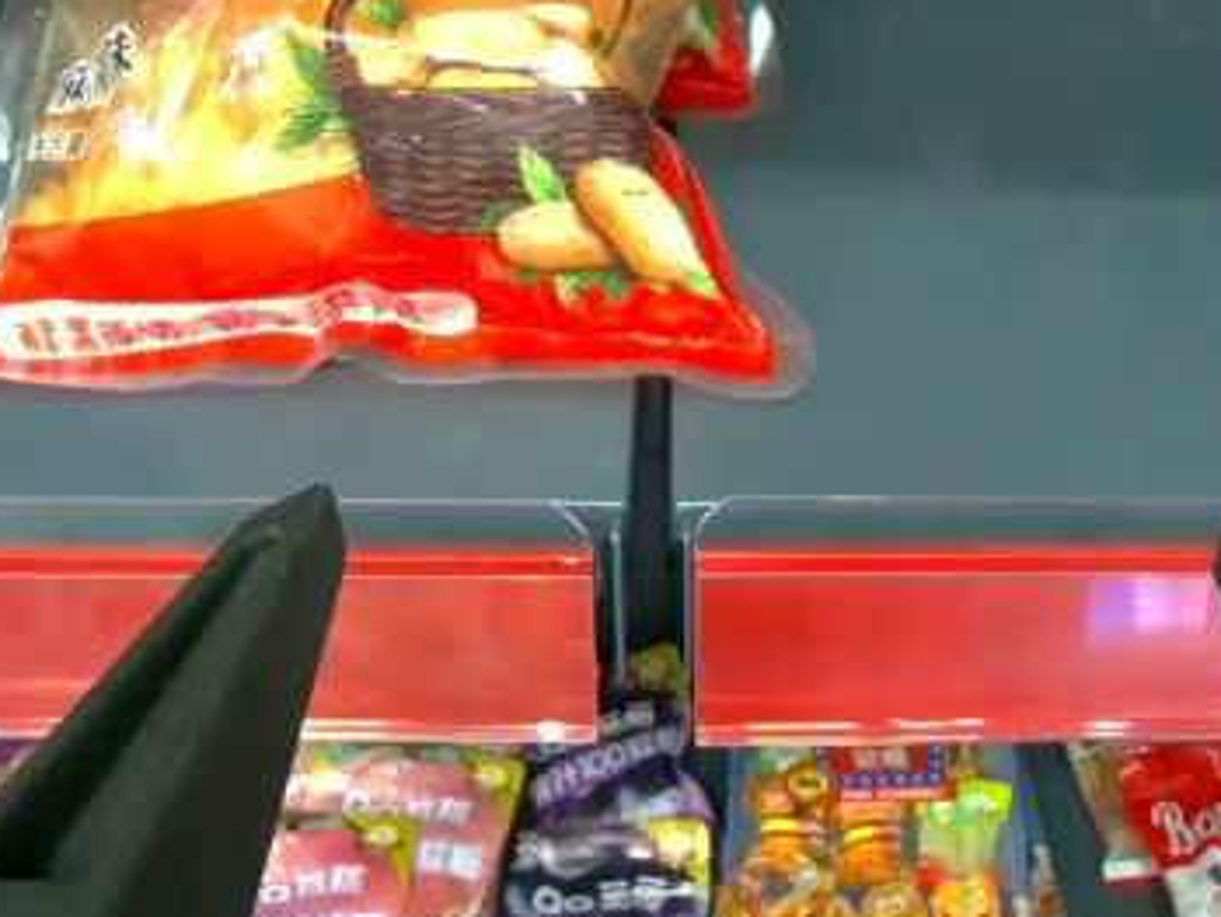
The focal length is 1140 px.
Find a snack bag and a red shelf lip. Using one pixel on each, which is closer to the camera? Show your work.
Snack bag: pixel (880, 915), depth ≈ 56.3 cm
Red shelf lip: pixel (870, 646), depth ≈ 22.2 cm
Comparison: 22.2 < 56.3
Closer to the camera: red shelf lip
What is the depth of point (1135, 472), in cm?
23.1
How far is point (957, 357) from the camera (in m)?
0.257
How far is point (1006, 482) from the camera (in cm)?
22.9
